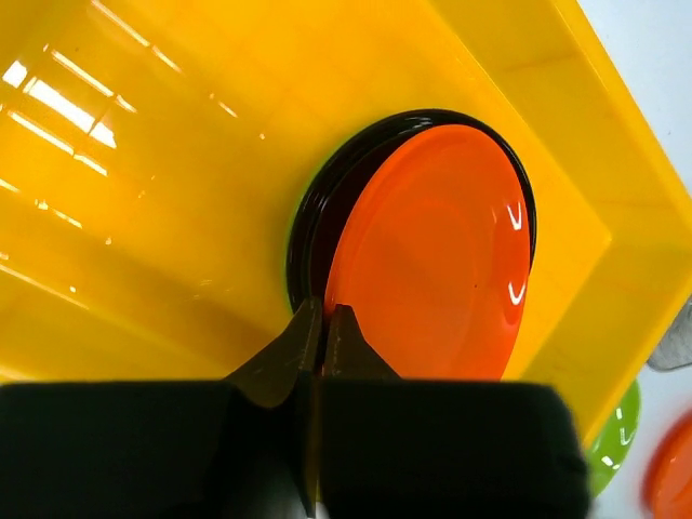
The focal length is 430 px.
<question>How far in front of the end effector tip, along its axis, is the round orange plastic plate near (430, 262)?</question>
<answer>~1.8 in.</answer>
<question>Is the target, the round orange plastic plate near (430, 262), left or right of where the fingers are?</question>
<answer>Right.</answer>
